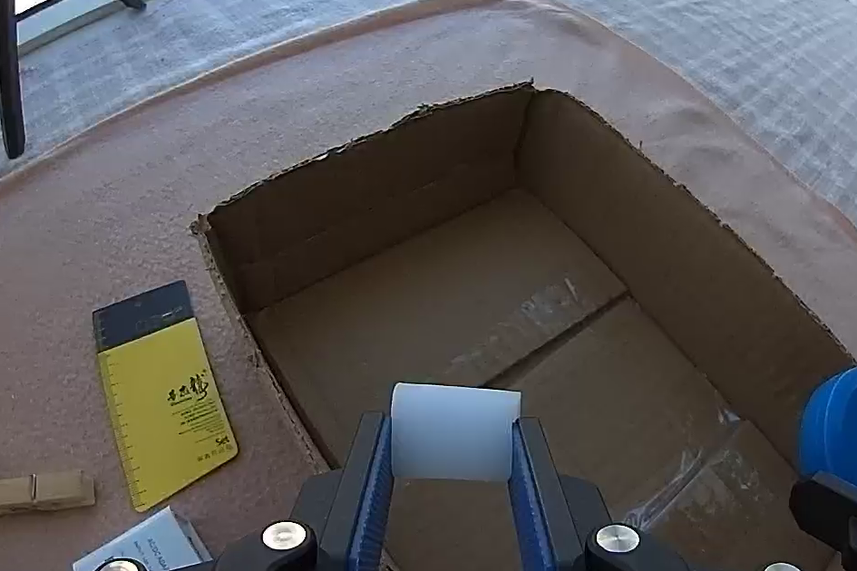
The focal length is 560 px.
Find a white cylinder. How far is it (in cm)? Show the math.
Position in the image: (452, 431)
Edges: (451, 479), (456, 386)
Size in the image = sqrt((456 - 451)^2 + (479 - 386)^2) = 93 px
True size: about 2.1 cm
Distance from the camera = focal length * true size / size in the image = 560 * 2.1 / 93 = 12.6 cm
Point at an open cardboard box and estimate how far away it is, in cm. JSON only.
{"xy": [738, 291], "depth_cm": 20.7}
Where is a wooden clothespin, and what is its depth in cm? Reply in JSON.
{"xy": [33, 492], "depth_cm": 16.3}
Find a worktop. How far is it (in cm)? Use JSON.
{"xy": [22, 246], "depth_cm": 24.1}
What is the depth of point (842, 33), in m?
0.564
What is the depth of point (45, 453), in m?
0.183
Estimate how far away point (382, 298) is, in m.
0.239
